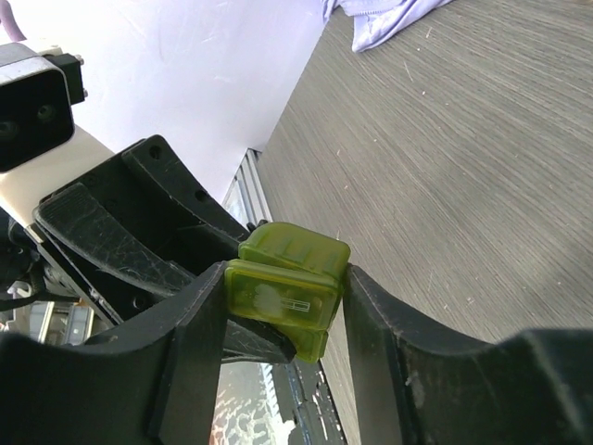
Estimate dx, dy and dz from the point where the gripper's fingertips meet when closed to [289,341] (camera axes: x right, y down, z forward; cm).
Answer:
(0.1, 3.0, 0.1)

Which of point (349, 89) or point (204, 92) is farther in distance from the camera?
point (204, 92)

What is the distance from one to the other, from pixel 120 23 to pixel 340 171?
0.417m

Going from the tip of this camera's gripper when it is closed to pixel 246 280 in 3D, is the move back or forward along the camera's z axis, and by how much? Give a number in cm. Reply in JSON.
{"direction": "back", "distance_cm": 2.3}

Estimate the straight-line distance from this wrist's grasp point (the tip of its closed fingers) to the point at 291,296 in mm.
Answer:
23

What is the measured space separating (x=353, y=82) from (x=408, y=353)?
18.41 inches

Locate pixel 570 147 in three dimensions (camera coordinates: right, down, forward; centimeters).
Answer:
(18.3, -5.2, 23.7)

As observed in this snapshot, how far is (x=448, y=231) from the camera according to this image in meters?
0.306

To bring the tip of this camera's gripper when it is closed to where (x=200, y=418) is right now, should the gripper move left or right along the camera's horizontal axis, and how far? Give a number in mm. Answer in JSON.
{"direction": "left", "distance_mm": 22}

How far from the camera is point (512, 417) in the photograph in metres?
0.038

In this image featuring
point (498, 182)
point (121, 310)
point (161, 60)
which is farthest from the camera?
point (161, 60)

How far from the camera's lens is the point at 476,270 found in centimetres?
27.8

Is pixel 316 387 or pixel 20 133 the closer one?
pixel 20 133

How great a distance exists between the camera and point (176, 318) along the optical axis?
0.288 feet

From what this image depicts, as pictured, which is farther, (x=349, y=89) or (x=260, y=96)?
(x=260, y=96)

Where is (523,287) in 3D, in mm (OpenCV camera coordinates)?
(158, 42, 246)

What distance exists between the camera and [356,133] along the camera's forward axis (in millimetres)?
449

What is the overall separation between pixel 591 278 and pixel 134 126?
688 millimetres

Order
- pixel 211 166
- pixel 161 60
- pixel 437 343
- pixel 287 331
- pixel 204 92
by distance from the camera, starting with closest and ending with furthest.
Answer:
pixel 437 343, pixel 287 331, pixel 161 60, pixel 204 92, pixel 211 166

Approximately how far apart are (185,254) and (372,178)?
26.4cm

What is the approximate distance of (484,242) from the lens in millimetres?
277

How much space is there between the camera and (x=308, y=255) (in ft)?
0.432

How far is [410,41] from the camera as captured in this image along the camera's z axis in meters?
0.393

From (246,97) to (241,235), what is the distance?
0.570 metres

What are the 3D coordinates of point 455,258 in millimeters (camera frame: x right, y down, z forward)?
(134, 26, 296)

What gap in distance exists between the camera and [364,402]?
9.7cm

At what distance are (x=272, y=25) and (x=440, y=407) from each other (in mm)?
672
